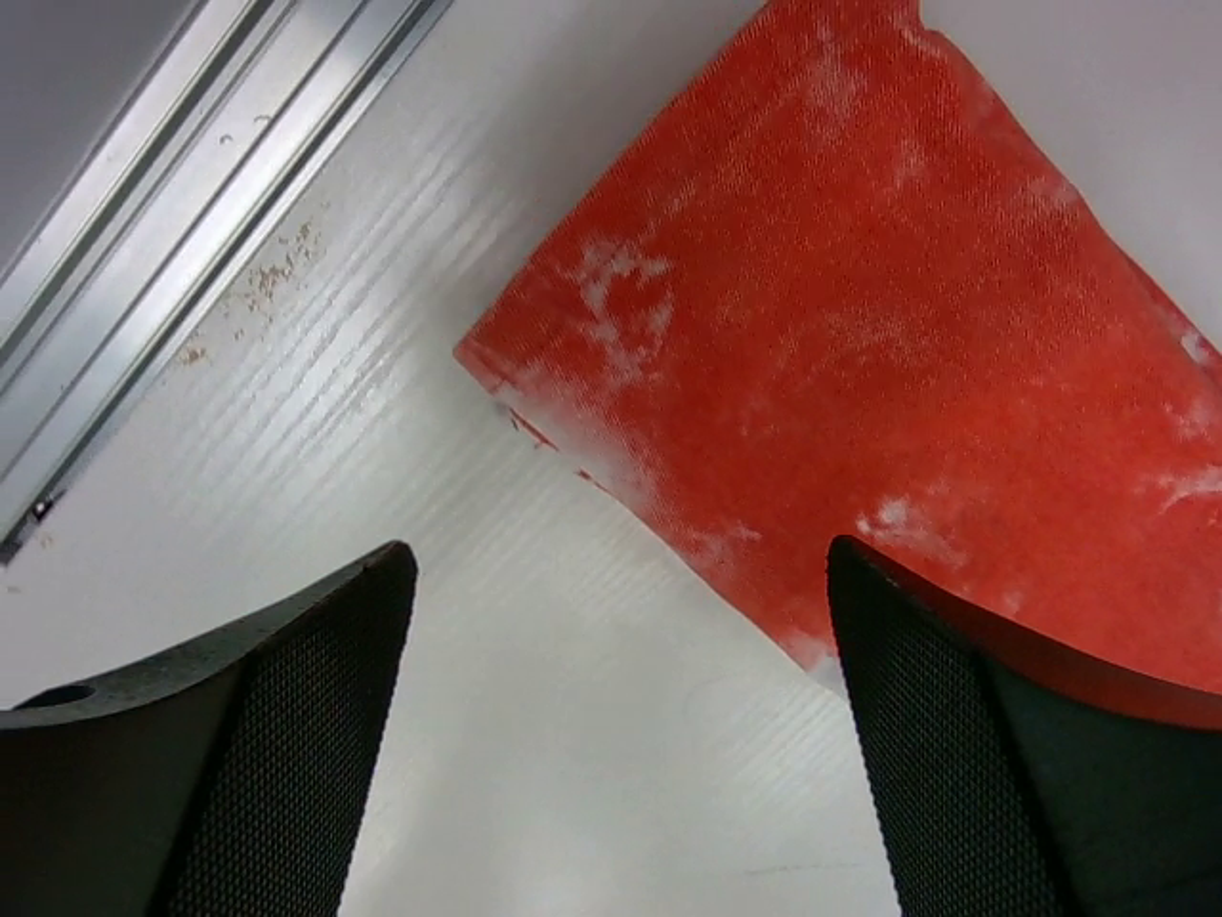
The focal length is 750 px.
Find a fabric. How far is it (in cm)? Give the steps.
Location: (833, 310)
Opposite edges: (746, 614), (1099, 227)
Apparent span = √((1099 - 746)² + (614 - 227)²) = 524 px
Actual span ≈ 13.8 cm
Depth = focal length × actual span / apparent span = 750 × 13.8 / 524 = 19.8 cm
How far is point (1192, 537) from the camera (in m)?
0.239
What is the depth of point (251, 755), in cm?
8.6
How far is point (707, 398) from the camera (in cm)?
19.5
